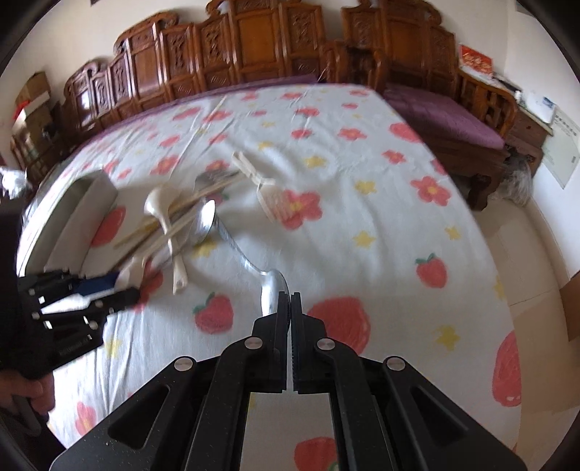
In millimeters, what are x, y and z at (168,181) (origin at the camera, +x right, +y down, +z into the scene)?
(-173, -90, 279)

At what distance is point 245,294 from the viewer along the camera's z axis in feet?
0.57

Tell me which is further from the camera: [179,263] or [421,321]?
[179,263]

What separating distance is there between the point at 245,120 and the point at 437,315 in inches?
16.50

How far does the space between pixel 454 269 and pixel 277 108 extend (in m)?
0.41

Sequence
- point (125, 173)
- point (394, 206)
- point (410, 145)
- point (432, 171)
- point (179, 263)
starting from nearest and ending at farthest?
1. point (179, 263)
2. point (394, 206)
3. point (432, 171)
4. point (410, 145)
5. point (125, 173)

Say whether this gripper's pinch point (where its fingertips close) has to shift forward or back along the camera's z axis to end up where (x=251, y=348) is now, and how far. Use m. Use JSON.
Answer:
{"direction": "back", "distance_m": 0.053}

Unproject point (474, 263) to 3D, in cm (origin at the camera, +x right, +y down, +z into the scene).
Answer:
(18.7, 1.9, 16.7)

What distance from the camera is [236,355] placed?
7.2 cm

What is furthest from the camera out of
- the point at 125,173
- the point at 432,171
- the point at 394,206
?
the point at 125,173

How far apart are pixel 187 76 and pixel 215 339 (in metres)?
1.37

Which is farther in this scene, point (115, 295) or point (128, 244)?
point (128, 244)

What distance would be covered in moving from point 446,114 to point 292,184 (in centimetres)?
81.8

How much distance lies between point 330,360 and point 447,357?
0.424ft

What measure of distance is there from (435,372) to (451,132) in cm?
79.8

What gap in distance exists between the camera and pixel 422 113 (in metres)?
0.56

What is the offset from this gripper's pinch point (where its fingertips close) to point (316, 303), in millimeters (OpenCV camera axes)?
(20, 8, 36)

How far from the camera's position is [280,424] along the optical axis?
0.12m

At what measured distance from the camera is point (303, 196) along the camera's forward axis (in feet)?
0.76

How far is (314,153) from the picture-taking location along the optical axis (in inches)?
11.00

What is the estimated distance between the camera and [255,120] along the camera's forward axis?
0.36 m

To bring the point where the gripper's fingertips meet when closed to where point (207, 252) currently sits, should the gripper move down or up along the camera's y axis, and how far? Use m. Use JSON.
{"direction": "up", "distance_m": 0.029}

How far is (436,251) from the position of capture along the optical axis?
18.0 cm

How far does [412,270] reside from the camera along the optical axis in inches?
6.77

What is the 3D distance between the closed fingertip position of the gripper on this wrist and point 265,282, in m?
0.05

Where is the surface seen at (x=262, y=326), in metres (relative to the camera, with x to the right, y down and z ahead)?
(-0.011, 0.036, 0.093)

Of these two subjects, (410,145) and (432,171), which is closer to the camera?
(432,171)
